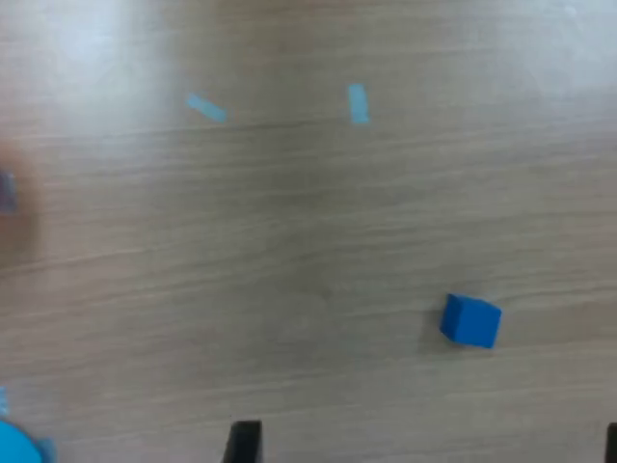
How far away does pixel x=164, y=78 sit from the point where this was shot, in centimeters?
35.1 centimeters

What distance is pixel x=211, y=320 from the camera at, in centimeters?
37.0 centimeters

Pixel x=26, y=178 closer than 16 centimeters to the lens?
no

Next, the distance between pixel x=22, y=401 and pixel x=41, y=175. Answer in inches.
5.5 inches

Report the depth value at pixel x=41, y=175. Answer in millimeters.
351 millimeters

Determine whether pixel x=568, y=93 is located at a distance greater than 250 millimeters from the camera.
yes

